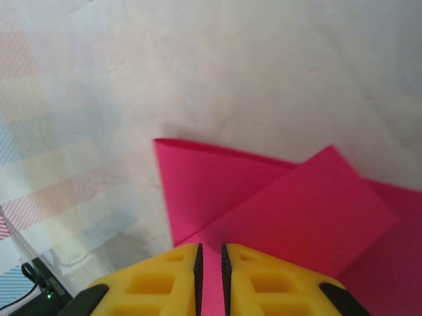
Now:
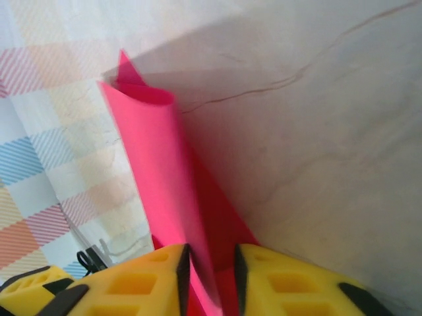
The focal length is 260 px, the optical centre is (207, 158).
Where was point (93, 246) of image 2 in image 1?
[42, 256]
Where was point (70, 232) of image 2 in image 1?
[10, 238]
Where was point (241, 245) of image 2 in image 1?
on the gripper
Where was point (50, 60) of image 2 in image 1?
[28, 89]
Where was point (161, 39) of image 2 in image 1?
[169, 136]
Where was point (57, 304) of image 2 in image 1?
on the gripper
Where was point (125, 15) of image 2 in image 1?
[135, 103]
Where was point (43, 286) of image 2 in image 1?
out of view
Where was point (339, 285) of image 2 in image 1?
on the gripper
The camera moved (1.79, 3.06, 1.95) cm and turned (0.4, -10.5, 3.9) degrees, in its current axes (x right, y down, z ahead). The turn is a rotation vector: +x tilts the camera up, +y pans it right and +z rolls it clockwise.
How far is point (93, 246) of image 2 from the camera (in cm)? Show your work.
Same point in image 1: (42, 256)
Lens distortion: small
Without the rotation = (42, 256) rotated by (-0.4, 10.5, -3.9) degrees = (108, 258)
Parallax in x = 108 - 93 = 15 px
Pixels from centre = 108 - 207 = -99 px
Depth = (focal length * move right - pixels from centre * move ahead) / parallax = (260 * 1.79 - (-99) * 1.95) / 15 = (465.4 - (-193.05)) / 15 = 658.45 / 15 = 43.9 cm
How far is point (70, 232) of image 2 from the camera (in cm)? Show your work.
Same point in image 1: (10, 238)
Lens distortion: small
Without the rotation = (10, 238) rotated by (-0.4, 10.5, -3.9) degrees = (81, 242)
Parallax in x = 81 - 70 = 11 px
Pixels from centre = 81 - 207 = -126 px
Depth = (focal length * move right - pixels from centre * move ahead) / parallax = (260 * 1.79 - (-126) * 1.95) / 11 = (465.4 - (-245.7)) / 11 = 711.1 / 11 = 64.6 cm
